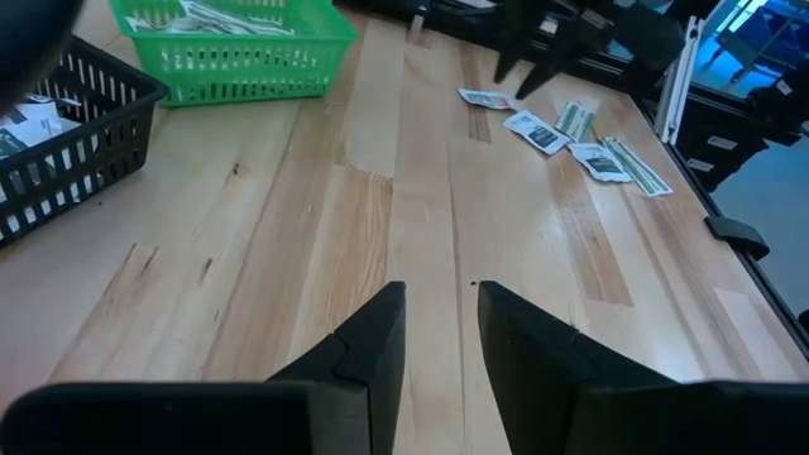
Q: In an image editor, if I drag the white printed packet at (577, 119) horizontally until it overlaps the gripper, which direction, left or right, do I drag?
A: Left
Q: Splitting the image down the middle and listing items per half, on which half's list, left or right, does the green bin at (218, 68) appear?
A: Left
